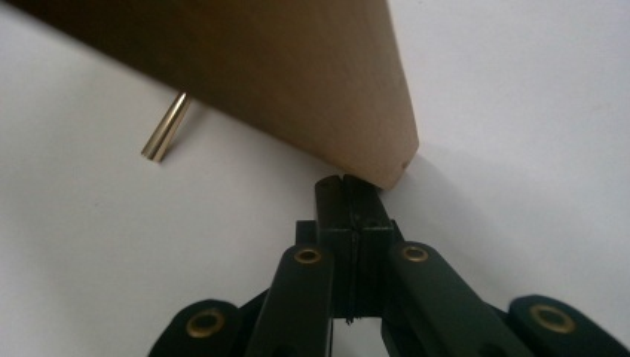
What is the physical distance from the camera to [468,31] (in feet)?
0.514

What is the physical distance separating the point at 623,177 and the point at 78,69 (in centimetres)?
24.8

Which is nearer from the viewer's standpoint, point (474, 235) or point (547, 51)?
point (474, 235)

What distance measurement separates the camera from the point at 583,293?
10.3 centimetres

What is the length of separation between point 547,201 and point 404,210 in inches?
2.05

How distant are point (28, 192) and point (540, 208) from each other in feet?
0.670

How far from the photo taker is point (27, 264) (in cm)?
12.2

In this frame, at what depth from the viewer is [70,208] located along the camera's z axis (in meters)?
0.131

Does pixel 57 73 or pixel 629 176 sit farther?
pixel 57 73

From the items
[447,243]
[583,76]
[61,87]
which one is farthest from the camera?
[61,87]

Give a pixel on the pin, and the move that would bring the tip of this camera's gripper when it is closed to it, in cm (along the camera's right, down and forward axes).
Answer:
(168, 130), offset (-7.3, -2.8, 2.9)

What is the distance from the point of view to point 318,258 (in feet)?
0.222

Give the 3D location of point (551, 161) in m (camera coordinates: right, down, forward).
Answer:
(0.092, -0.006, 0.124)

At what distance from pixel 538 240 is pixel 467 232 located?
24 mm

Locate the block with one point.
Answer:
(297,82)

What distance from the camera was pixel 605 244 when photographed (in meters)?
0.109

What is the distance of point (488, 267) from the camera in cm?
10.9

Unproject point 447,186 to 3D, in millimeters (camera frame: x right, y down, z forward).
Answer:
(51, 3, 123)

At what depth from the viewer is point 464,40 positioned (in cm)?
15.4
